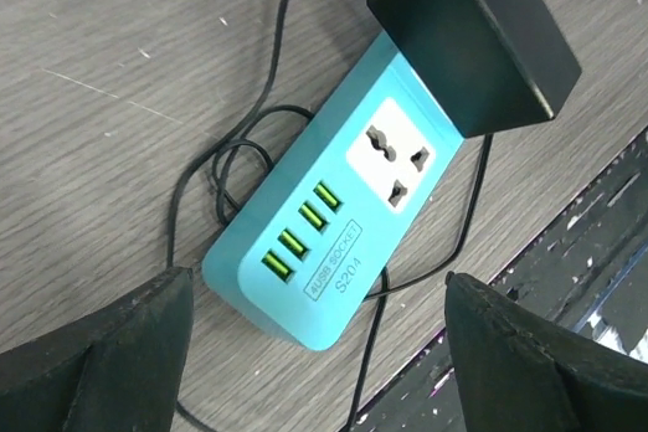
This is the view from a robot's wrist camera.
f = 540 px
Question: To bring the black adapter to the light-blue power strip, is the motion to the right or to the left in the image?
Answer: Left

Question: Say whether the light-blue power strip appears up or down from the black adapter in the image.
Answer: Down

